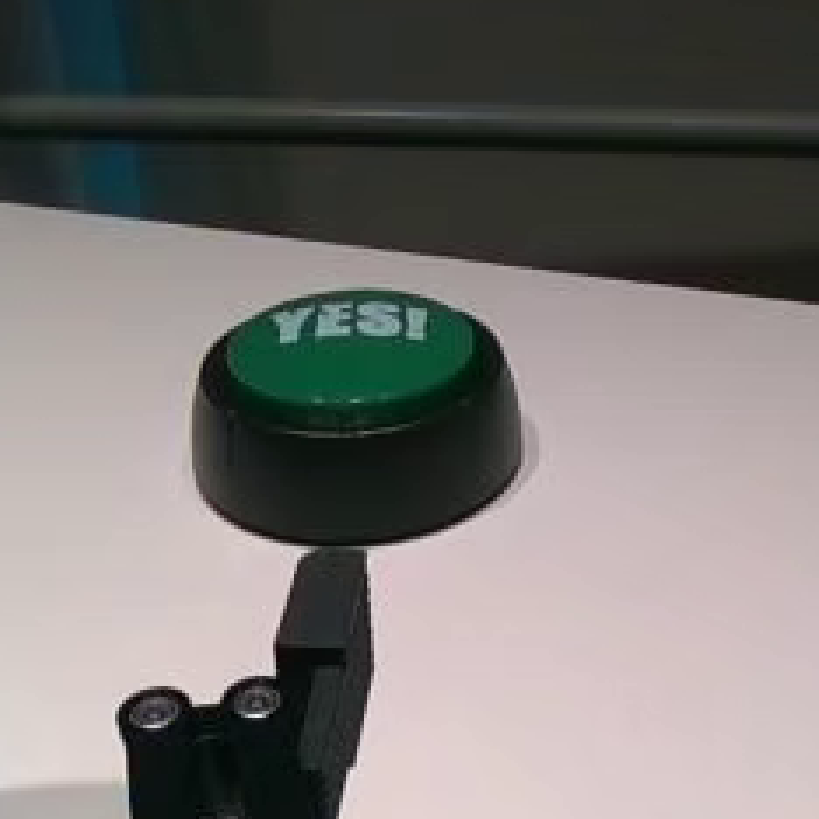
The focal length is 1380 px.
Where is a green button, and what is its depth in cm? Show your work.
Location: (362, 358)
Edge pixels: (229, 360), (470, 360)
Apparent span = 470 - 229 = 241 px
Physical span ≈ 6.1 cm
Distance from the camera = focal length × physical span / apparent span = 1380 × 6.1 / 241 = 34.9 cm
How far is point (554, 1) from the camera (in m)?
0.88
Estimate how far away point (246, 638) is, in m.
0.32
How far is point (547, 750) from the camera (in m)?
0.29
